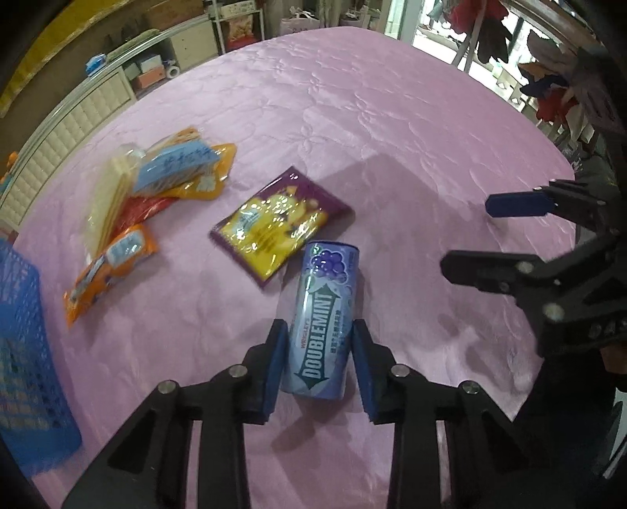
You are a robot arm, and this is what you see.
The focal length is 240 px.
(1) Which sits in front relative to the camera, the orange bar seen at [110, 266] or the blue Doublemint gum pack seen at [323, 317]?
Solution: the blue Doublemint gum pack
(2) To pick up the blue Doublemint gum pack seen at [323, 317], how wide is it across? [centimeters] Round it.
Solution: 2 cm
(3) How much is the distance from the orange bar seen at [110, 266] to the blue packet seen at [176, 166]? [centimeters] Round it.
Solution: 8 cm
